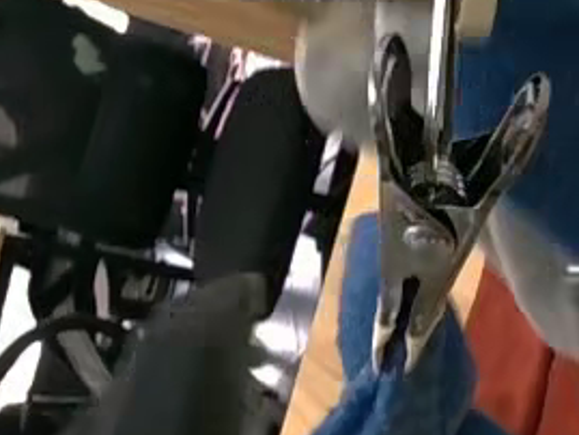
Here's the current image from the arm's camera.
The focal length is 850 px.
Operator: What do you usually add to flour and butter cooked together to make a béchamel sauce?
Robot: Milk
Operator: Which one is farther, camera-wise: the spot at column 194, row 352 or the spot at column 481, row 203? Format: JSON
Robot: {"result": "spot at column 481, row 203"}
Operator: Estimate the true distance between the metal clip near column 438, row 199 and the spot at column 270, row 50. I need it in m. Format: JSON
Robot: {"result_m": 0.306}
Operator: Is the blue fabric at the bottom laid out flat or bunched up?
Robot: Bunched up
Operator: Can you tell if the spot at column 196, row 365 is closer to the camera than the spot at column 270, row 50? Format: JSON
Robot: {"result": true}
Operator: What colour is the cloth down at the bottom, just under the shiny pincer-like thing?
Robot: Blue
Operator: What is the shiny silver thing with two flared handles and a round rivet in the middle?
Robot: It is a metal spring clip.
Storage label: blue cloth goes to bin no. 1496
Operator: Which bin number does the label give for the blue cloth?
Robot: Bin no. 1496
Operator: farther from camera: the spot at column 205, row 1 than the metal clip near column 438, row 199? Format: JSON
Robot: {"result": true}
